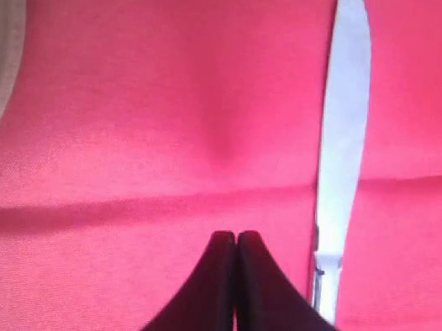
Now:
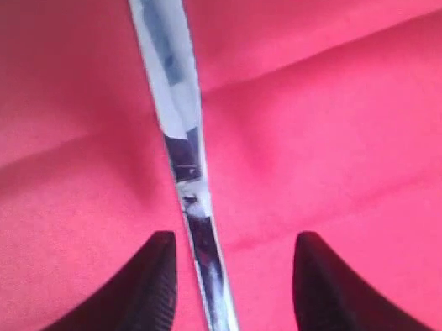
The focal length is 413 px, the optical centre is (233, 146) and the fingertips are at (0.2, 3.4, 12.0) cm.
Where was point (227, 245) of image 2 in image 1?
[340, 318]
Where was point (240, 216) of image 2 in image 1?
[359, 297]
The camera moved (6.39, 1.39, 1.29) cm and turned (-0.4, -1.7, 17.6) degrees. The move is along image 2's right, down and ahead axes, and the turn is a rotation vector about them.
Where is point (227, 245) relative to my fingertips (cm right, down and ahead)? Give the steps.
Same point in image 1: (340, 318)
Lens distortion: small
Corrected for the turn = (340, 318) rotated by (0.4, 1.7, -17.6) degrees = (400, 274)
Shift in x = 400 - 227 = 173 px
Pixels from centre = 400 - 233 = 167 px
Depth = (focal length * move right - pixels from centre * move ahead) / shift = (413 * 6.39 - 167 * 1.29) / 173 = (2639.07 - 215.43) / 173 = 2423.64 / 173 = 14.0 cm
Right of the camera = (x - centre x) * depth / focal length = (227 - 233) * 14.0 / 413 = -0.2 cm
Down from the camera = (y - centre y) * depth / focal length = (245 - 146) * 14.0 / 413 = 3.4 cm
From the fingertips = (right, down, depth) - fingertips = (-0.2, 3.4, 14.0) - (0.2, 3.4, 12.0) = (-0.4, 0.0, 2.0) cm
Is that point where the fingertips would close? no
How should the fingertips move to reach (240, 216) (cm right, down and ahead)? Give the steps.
Same point in image 1: (359, 297)
Lens distortion: small
Corrected for the turn = (359, 297) rotated by (0.4, 1.7, -17.6) degrees = (412, 248)
Shift in x = 412 - 240 = 172 px
Pixels from centre = 412 - 233 = 179 px
Depth = (focal length * move right - pixels from centre * move ahead) / shift = (413 * 6.39 - 179 * 1.29) / 172 = (2639.07 - 230.91) / 172 = 2408.16 / 172 = 14.0 cm
Right of the camera = (x - centre x) * depth / focal length = (240 - 233) * 14.0 / 413 = 0.2 cm
Down from the camera = (y - centre y) * depth / focal length = (216 - 146) * 14.0 / 413 = 2.4 cm
From the fingertips = (right, down, depth) - fingertips = (0.2, 2.4, 14.0) - (0.2, 3.4, 12.0) = (0.0, -1.0, 2.0) cm
Is that point where the fingertips would close? no
